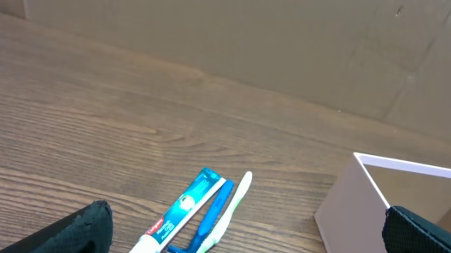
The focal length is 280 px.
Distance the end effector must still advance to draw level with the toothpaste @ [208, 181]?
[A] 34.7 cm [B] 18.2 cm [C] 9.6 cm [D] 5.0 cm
[B] 18.2 cm
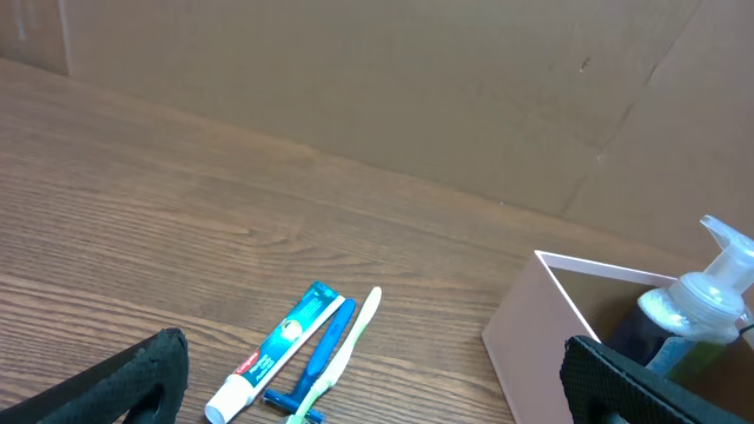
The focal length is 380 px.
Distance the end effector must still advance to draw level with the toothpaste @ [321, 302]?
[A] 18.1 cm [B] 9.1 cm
[A] 18.1 cm
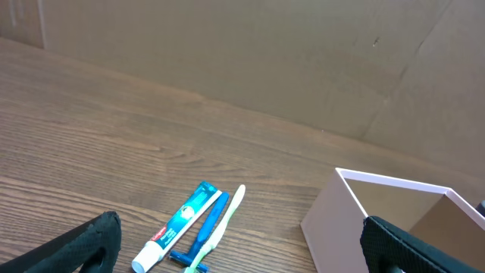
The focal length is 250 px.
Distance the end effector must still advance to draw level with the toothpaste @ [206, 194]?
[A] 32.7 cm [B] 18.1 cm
[B] 18.1 cm
